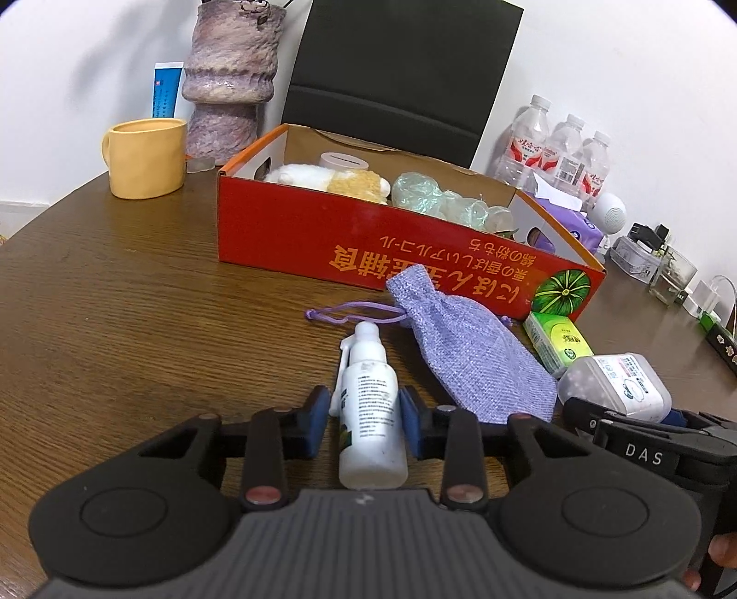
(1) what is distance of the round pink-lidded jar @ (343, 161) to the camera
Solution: 350 millimeters
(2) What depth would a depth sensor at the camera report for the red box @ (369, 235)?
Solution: 229 millimeters
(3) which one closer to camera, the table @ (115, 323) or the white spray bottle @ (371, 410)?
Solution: the white spray bottle
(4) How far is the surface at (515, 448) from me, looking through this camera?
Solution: 82 millimeters
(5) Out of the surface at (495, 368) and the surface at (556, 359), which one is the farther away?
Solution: the surface at (556, 359)
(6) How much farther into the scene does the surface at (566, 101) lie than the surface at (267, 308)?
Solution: 221 millimeters
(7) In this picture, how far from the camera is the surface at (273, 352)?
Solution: 189 millimeters
